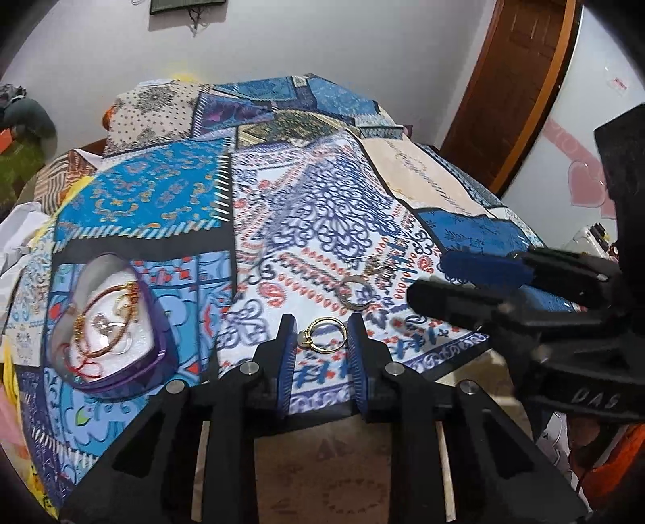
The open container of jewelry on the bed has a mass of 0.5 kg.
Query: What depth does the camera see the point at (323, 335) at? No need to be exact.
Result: 120 mm
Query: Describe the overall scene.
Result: A black gripper reaches over a bed covered with a patterned patchwork spread, with a ring between its jaws. An open container holding jewelry sits on the left side of the bed. A gray wall and a brown door are in the background.
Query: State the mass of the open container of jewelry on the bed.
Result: The open container of jewelry has a mass of 0.5 kg.
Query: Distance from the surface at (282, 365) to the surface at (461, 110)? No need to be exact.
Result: 2300 mm
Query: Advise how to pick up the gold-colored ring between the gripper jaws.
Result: Close the jaws slowly and gently around the band so the thin ring isn't bent or flicked away.
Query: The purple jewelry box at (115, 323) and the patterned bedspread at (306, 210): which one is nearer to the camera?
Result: the purple jewelry box
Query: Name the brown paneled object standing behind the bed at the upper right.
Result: A wooden door
